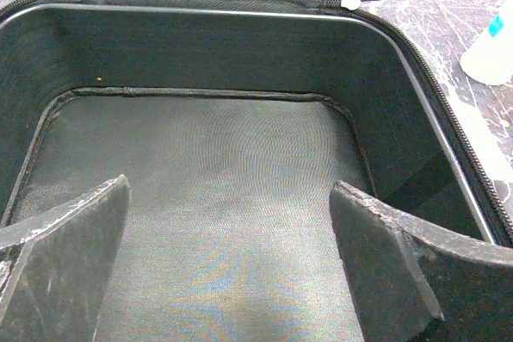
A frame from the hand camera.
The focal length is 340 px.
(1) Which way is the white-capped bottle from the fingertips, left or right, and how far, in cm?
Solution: 23.4 centimeters right
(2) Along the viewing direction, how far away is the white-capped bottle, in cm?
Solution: 30.4 centimeters
